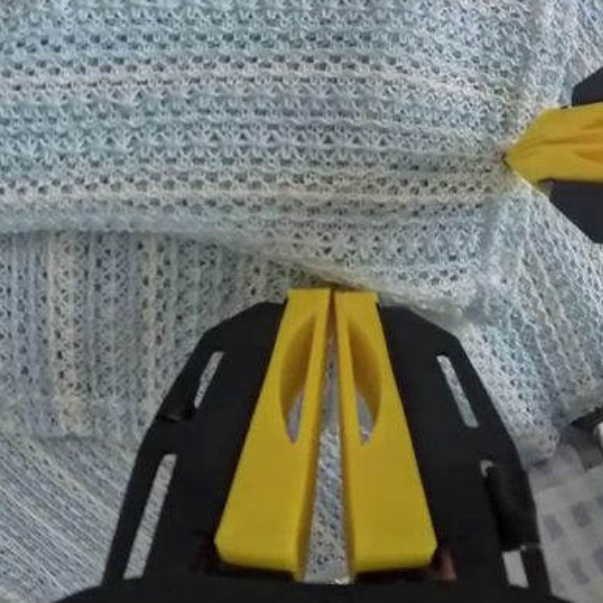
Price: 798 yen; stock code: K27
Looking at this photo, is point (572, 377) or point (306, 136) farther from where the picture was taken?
Point (572, 377)
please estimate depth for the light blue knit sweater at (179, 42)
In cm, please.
18.8 centimetres
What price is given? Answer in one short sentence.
The price given is 798 yen.
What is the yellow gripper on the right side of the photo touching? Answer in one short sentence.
It is touching the edge of the light blue knit fabric.
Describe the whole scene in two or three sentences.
Two grippers with yellow fingers and black bodies are at a piece of light blue and white knit fabric, one from the bottom and one from the right. The fabric has an openwork striped pattern and lies in overlapping layers. Part of a checked surface shows at the lower right.
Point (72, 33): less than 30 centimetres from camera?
Yep
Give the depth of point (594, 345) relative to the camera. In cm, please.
25.8 centimetres
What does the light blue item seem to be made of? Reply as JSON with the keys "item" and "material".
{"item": "light blue item", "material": "knitted yarn"}
